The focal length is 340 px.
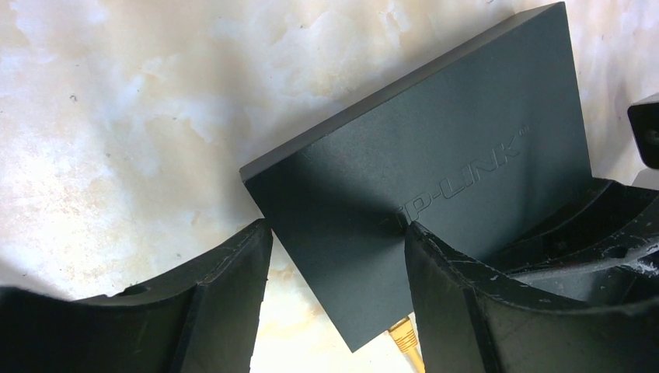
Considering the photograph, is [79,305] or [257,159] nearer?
[79,305]

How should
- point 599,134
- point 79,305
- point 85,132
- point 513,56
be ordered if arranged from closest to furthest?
point 79,305 → point 85,132 → point 513,56 → point 599,134

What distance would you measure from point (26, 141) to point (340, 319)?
142 mm

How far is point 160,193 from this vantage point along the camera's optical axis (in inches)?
5.47

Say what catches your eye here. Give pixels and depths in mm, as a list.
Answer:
- switch (435, 155): 146 mm
- yellow plug (404, 339): 182 mm

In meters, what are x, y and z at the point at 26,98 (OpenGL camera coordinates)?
(-0.109, 0.031, -0.117)

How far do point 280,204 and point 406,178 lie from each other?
0.181 feet

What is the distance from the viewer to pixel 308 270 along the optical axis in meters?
0.141

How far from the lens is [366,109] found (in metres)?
0.135

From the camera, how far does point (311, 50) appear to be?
143 mm

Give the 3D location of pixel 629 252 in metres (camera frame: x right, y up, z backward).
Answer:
(0.131, -0.030, -0.148)

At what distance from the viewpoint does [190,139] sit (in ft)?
0.450

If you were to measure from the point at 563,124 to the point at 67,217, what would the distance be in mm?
225

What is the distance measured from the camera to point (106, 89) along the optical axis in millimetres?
124

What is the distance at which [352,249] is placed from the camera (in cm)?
14.5

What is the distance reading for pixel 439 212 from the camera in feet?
0.506

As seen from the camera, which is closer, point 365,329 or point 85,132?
point 85,132

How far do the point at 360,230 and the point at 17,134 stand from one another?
0.435 feet
